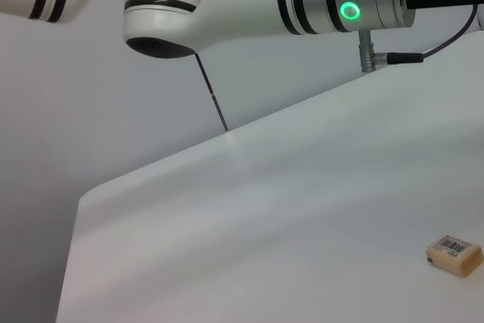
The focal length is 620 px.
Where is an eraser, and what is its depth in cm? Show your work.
Position in the image: (454, 254)
Endpoints: (428, 247), (480, 265)
Size in pixels = sqrt((480 - 428)^2 + (265 - 247)^2) = 55 px
Physical size: about 3.6 cm
Depth = focal length * physical size / size in pixels = 620 * 3.6 / 55 = 40.6 cm
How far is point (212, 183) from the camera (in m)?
0.690
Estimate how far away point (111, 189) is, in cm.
77.4
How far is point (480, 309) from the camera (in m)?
0.375
